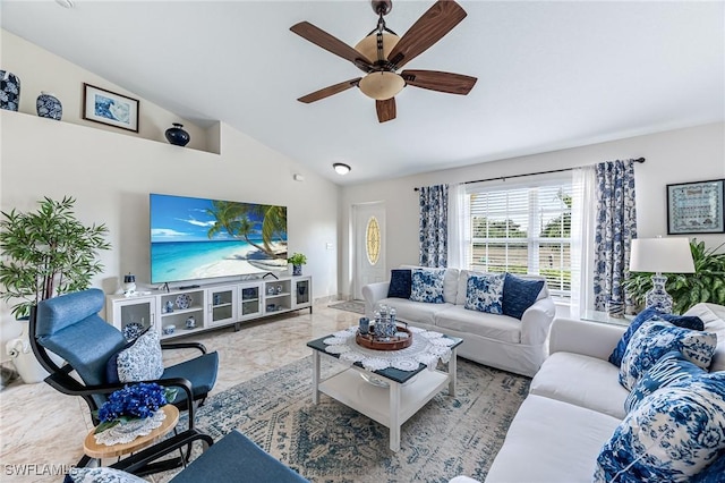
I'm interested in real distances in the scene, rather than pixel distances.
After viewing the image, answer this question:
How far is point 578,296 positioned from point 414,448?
2.87 meters

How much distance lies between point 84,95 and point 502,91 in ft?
14.7

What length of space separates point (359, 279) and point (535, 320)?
11.8 feet

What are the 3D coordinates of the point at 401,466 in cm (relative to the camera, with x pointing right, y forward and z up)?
(21, 162, -123)

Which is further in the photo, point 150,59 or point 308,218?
point 308,218

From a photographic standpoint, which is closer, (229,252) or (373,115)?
(373,115)

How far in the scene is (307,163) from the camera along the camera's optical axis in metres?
5.11

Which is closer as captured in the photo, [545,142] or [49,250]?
[49,250]

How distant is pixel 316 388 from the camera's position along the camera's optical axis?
2.17 metres

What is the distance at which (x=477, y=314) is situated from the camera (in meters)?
3.08

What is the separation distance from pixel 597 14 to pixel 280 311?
177 inches

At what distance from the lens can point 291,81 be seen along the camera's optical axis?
303 centimetres

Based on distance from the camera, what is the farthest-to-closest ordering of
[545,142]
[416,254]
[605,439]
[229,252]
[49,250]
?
[416,254] → [229,252] → [545,142] → [49,250] → [605,439]

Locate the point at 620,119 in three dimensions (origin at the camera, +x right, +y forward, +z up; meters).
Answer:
(2.52, 2.88, 1.19)

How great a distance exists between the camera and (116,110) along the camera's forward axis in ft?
11.6

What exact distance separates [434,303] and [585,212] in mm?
2014

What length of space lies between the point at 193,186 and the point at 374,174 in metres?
2.74

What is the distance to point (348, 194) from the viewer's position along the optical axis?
19.2 feet

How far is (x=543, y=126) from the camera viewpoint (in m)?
3.15

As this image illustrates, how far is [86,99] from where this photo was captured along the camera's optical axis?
335 cm

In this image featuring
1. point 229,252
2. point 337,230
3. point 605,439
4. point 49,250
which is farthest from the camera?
point 337,230

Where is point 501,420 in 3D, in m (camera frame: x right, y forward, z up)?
(0.95, 2.02, -1.22)

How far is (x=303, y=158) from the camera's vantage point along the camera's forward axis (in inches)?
193
